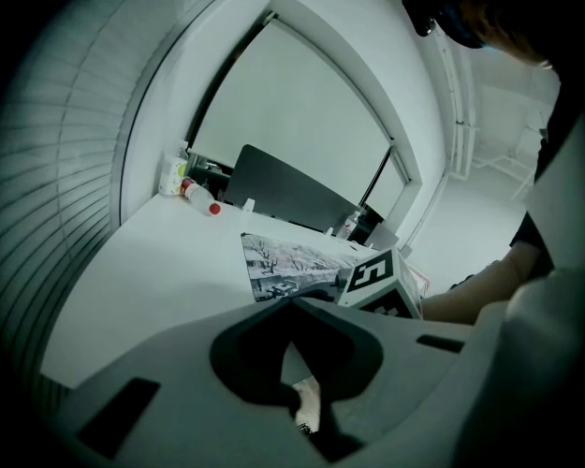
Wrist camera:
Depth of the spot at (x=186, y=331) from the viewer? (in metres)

0.049m

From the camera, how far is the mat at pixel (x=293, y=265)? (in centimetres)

38.8cm

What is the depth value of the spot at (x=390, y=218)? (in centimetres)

168.5cm

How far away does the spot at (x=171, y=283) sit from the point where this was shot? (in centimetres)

17.3cm

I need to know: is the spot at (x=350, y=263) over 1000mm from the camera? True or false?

False

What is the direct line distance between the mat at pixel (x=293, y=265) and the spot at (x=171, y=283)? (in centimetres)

28.7cm

